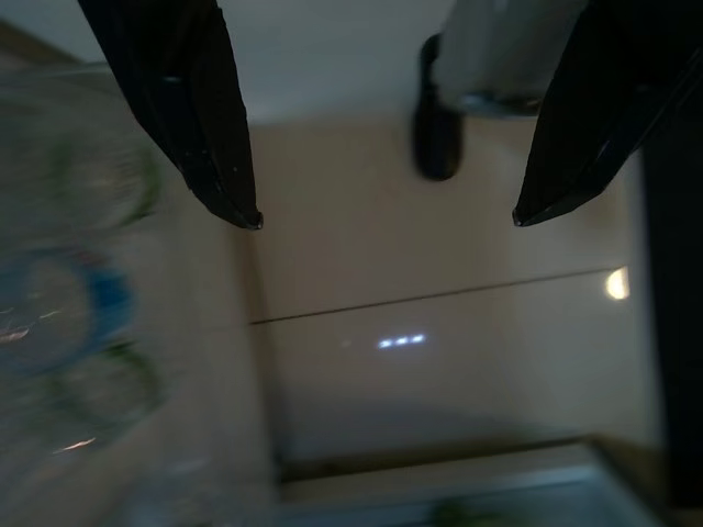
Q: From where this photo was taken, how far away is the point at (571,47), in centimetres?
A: 8.6
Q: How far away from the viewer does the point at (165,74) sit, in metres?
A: 0.065
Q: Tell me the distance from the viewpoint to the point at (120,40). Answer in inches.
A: 2.4
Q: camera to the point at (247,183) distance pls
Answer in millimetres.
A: 102
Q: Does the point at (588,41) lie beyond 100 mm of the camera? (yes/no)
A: No
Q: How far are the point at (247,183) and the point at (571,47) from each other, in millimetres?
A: 74
